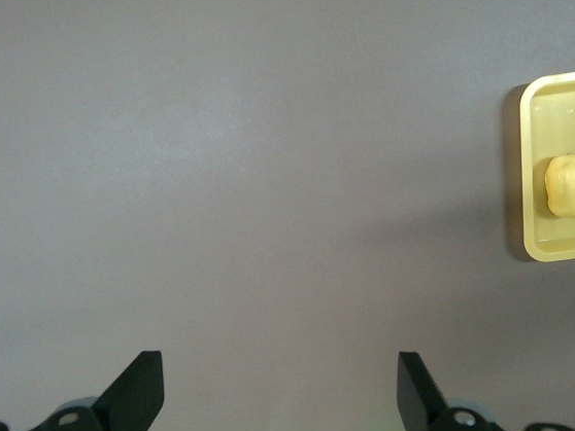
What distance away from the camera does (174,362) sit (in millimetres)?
660

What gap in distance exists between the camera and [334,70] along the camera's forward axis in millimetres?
565

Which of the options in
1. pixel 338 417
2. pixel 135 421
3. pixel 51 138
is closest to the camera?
pixel 135 421

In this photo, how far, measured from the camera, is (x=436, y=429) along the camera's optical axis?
3.92 inches

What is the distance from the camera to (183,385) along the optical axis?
66.6 centimetres

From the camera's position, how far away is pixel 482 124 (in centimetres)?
56.1

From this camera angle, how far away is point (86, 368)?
26.60 inches

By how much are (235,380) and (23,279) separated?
379mm

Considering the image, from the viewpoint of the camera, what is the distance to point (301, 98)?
1.885ft

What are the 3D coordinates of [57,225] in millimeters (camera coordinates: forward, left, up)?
(634, 357, -16)

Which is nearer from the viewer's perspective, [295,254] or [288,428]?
[295,254]

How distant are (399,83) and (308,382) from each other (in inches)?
19.10

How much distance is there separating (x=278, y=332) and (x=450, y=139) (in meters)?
0.395

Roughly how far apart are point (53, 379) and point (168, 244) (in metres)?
0.322

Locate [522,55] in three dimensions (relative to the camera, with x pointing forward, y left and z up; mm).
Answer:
(541, -326, 223)

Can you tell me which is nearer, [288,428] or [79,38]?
[79,38]

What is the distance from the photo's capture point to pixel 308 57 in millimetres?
564

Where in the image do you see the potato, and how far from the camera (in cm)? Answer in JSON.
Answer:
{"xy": [572, 184], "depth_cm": 52.6}
